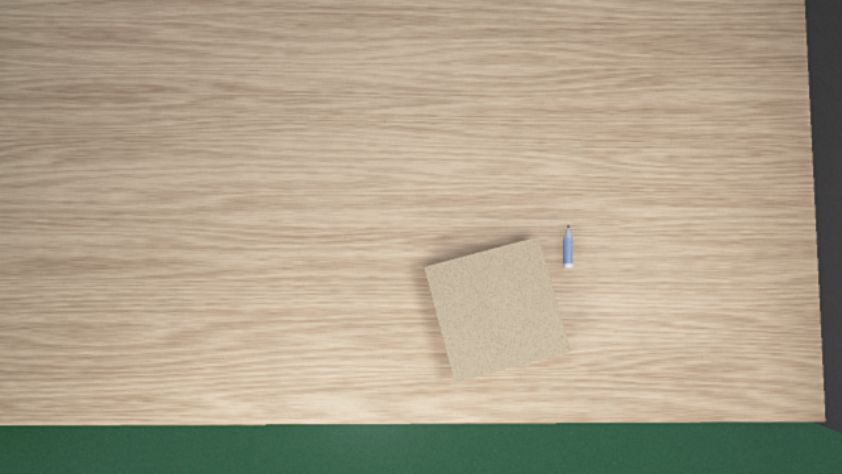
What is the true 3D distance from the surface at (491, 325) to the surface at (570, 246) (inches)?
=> Approx. 8.8 inches.
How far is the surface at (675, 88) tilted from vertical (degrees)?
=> Approx. 90 degrees.
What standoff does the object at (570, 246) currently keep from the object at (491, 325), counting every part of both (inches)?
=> Approx. 1.6 inches.
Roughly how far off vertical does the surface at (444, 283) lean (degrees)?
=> Approx. 90 degrees.
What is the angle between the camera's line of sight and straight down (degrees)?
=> Approx. 4 degrees.
